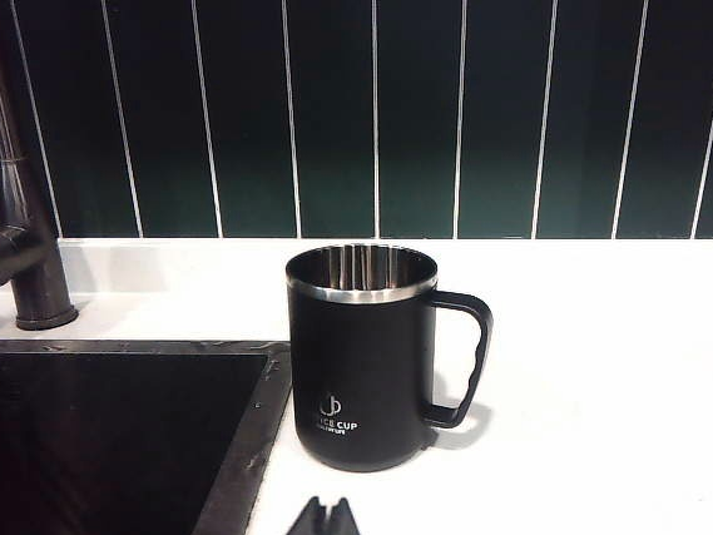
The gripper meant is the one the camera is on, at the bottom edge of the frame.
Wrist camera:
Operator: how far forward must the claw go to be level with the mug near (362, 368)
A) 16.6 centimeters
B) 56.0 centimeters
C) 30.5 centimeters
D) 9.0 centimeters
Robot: A)
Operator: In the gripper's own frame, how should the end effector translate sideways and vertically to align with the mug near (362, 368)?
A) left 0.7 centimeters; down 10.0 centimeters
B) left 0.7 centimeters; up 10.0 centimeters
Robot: A)
